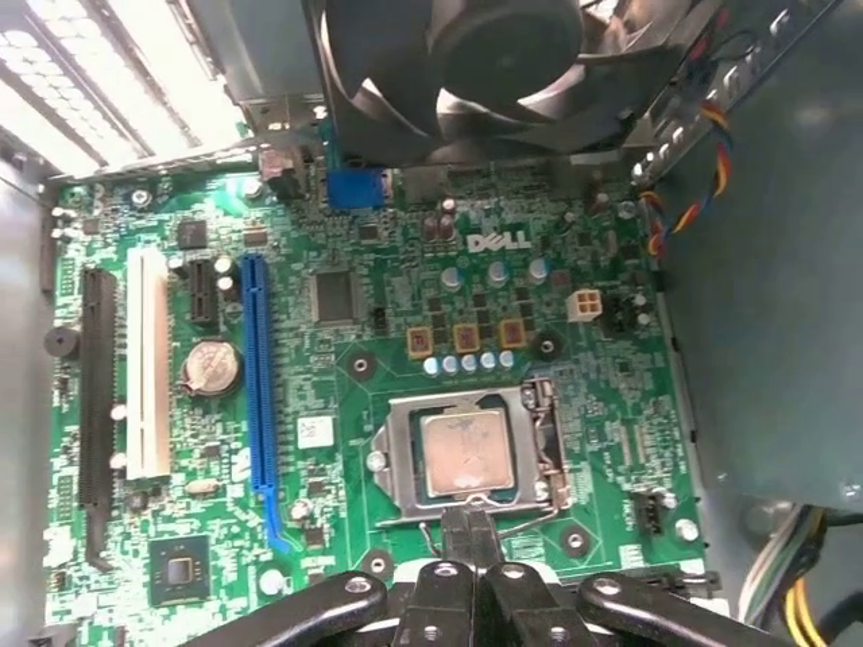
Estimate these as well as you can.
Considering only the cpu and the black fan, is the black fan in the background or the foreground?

The foreground.

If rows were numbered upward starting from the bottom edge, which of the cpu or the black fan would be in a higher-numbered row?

The black fan.

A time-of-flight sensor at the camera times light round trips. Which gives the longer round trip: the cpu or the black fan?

The cpu.

